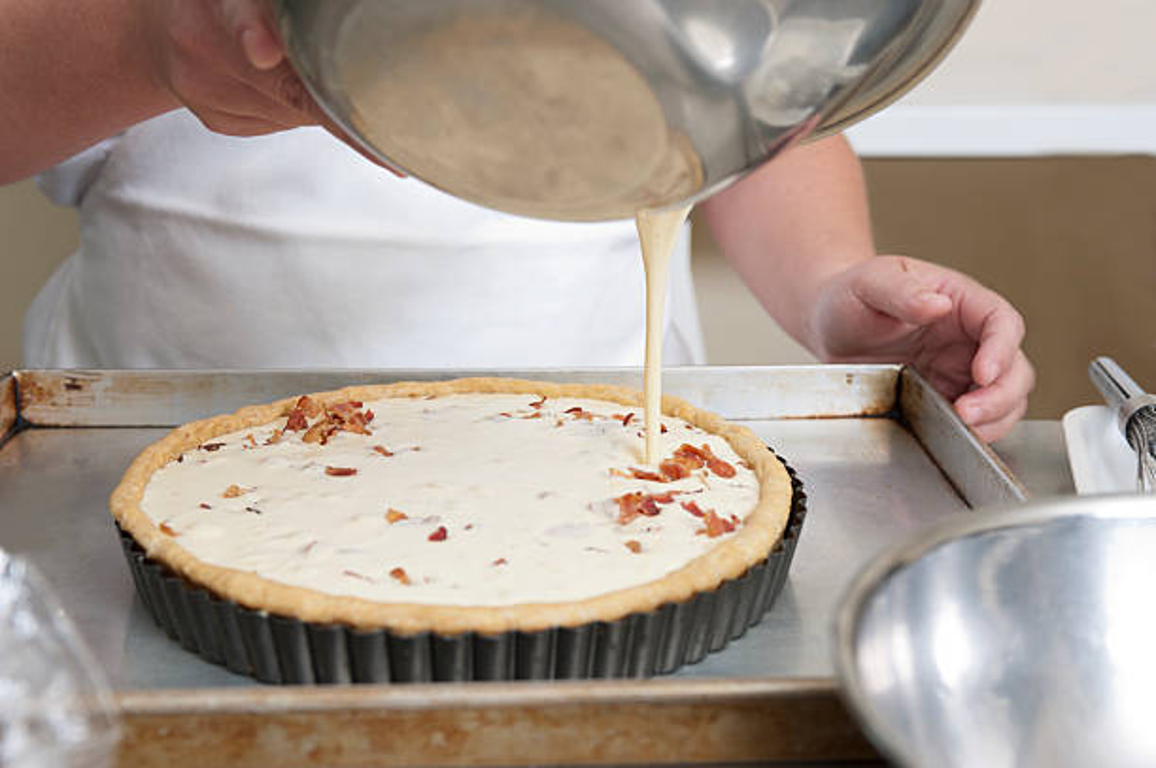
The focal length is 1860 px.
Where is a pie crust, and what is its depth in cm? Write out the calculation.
Pixel: (456, 616)
Endpoints: (121, 525), (784, 525)
Apparent span = 784 − 121 = 663 px
True span ≈ 23.8 cm
Depth = focal length × true span / apparent span = 1860 × 23.8 / 663 = 66.8 cm
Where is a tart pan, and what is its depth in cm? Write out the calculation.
Pixel: (463, 650)
Endpoints: (174, 638), (769, 604)
Apparent span = √((769 − 174)² + (638 − 604)²) = 596 px
True span ≈ 21.0 cm
Depth = focal length × true span / apparent span = 1860 × 21.0 / 596 = 65.5 cm
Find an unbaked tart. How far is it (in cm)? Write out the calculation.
Pixel: (452, 527)
Endpoints: (123, 533), (786, 521)
Apparent span = √((786 − 123)² + (533 − 521)²) = 663 px
True span ≈ 25.5 cm
Depth = focal length × true span / apparent span = 1860 × 25.5 / 663 = 71.5 cm
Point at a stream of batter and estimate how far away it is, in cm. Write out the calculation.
Pixel: (656, 299)
Endpoints: (650, 463), (660, 212)
Apparent span = √((660 − 650)² + (463 − 212)²) = 251 px
True span ≈ 9.4 cm
Depth = focal length × true span / apparent span = 1860 × 9.4 / 251 = 69.7 cm
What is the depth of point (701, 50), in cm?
52.6
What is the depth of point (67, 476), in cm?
83.2
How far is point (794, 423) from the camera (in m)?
0.903
